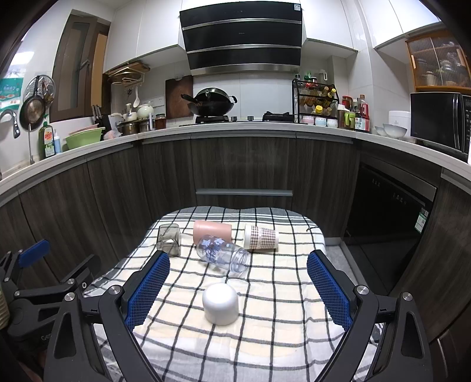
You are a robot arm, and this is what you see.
I'm curious how wide the brown-checked paper cup at x=257, y=238 is.
Answer: around 6 cm
Depth estimate for the checked cloth at x=283, y=336, please.
Answer: around 26 cm
Along the viewing direction, how far away is the brown-checked paper cup at x=257, y=238?
Answer: around 48 cm
